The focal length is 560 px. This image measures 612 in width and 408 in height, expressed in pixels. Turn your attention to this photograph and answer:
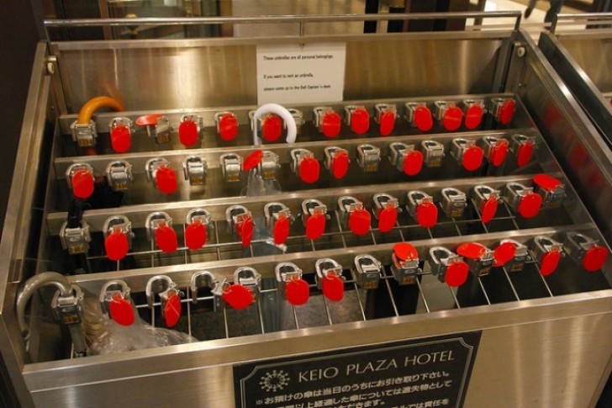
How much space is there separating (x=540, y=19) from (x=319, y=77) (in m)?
4.64

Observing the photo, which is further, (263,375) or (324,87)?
(324,87)

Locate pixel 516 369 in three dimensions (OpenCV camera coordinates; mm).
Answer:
(463, 364, 1229)

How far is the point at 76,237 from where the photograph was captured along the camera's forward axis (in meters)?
1.15

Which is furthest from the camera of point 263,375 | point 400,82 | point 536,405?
point 400,82

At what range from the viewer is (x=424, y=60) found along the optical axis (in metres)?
1.58

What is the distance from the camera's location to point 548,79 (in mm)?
1458

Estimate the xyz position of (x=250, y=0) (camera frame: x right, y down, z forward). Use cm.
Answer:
(-17, -63, 172)

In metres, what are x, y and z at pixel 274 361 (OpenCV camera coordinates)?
(-0.06, 0.30, 1.06)

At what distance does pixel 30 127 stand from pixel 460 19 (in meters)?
1.24

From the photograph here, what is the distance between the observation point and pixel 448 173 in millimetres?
1759

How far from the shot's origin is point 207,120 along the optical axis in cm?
145

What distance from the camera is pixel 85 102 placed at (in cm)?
145

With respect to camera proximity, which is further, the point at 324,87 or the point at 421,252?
the point at 324,87

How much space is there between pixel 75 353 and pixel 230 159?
1.76 ft

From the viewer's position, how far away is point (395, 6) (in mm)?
1750

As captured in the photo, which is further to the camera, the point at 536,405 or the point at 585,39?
the point at 585,39

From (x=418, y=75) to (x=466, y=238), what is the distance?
563mm

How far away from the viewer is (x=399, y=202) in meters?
1.38

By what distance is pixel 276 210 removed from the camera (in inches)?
49.4

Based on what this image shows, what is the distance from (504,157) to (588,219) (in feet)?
1.05

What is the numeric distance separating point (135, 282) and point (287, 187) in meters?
0.63

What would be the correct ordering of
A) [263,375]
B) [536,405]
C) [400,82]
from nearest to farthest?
[263,375]
[536,405]
[400,82]
